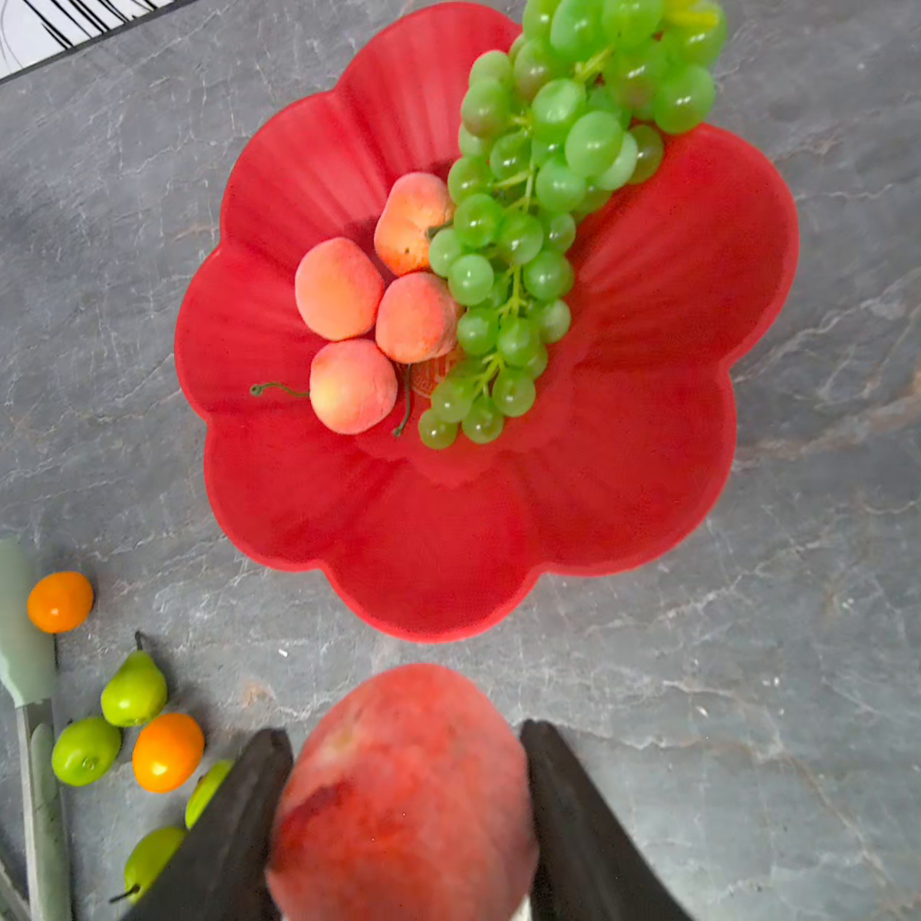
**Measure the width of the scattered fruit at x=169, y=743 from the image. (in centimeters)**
3.3

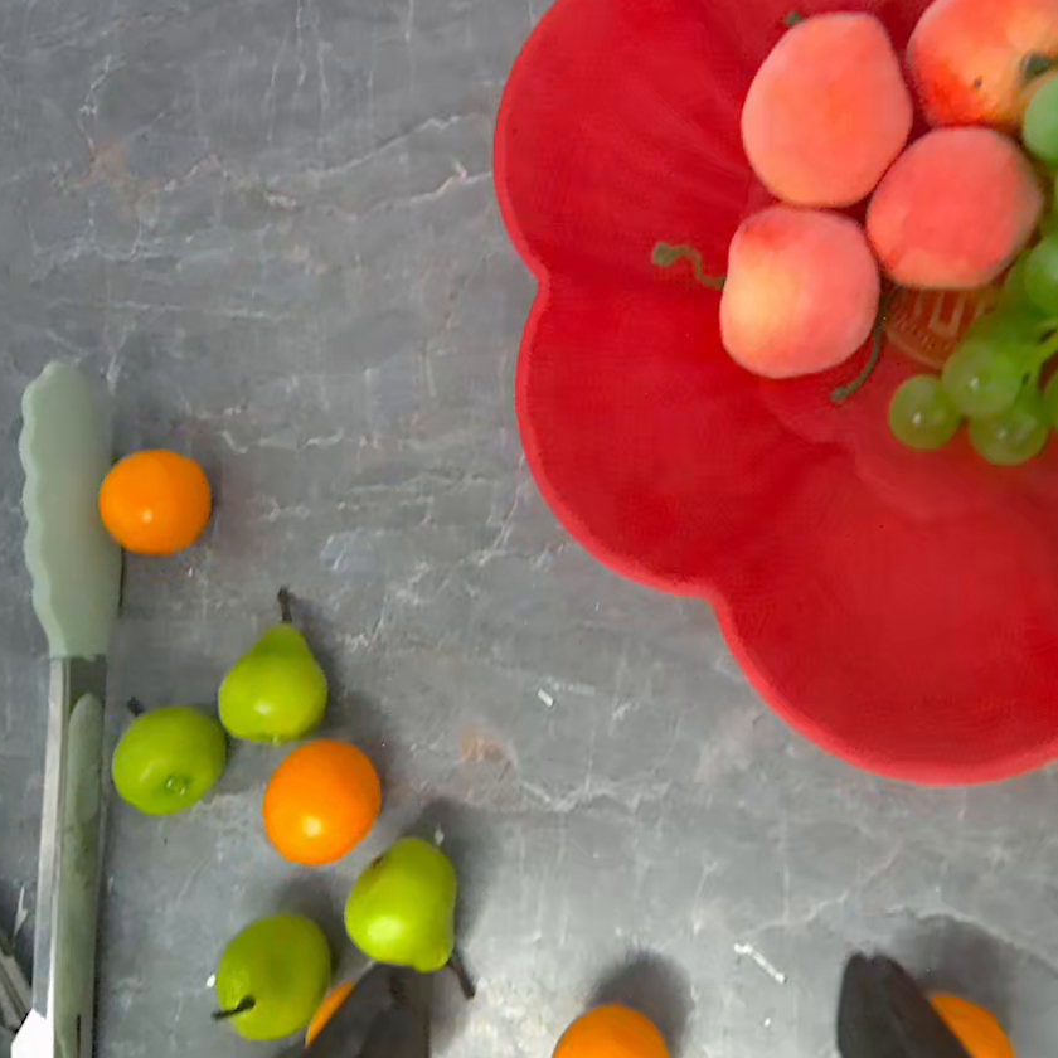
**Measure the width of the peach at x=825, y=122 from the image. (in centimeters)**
4.0

